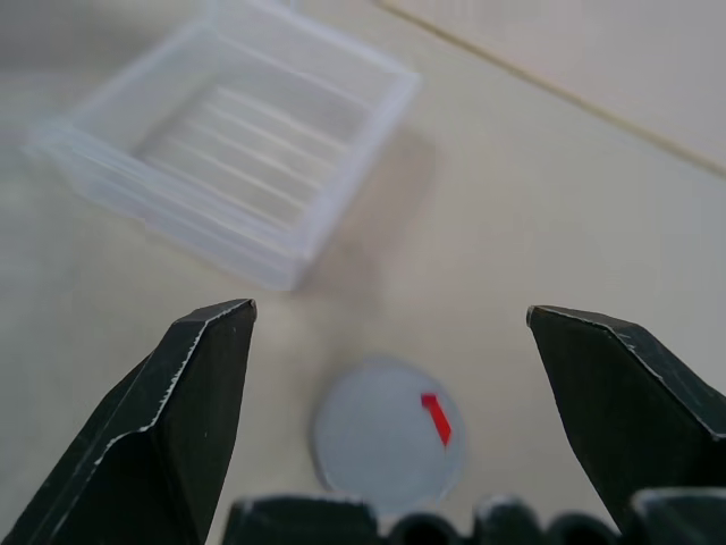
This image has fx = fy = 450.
Between the surface at [226, 400] and the surface at [298, 131], the lens is nearest to the surface at [226, 400].
Taking depth into account, the surface at [405, 28] and the surface at [98, 418] are 33.5 centimeters apart.
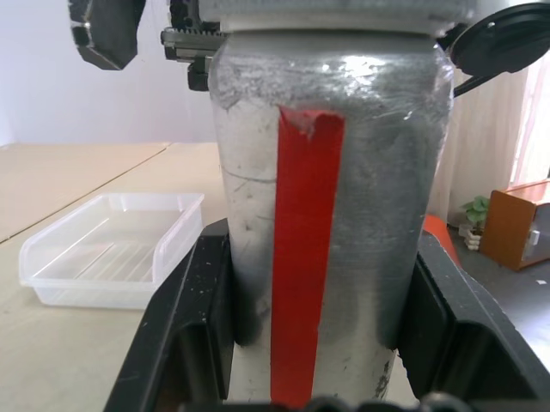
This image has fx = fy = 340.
Between the surface at [66, 239] and the surface at [305, 338], the lens is nearest to the surface at [305, 338].
Taking depth into account, the surface at [193, 252] and the surface at [232, 293] are 1.2 centimeters apart.
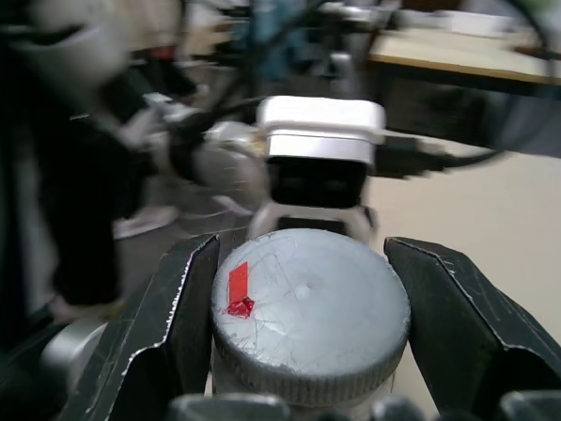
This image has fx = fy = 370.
Between the surface at [346, 273] and the surface at [127, 117], the lens is nearest to the surface at [346, 273].
Taking depth into account, the surface at [309, 234] and the surface at [64, 32] are 24.0 centimeters apart.
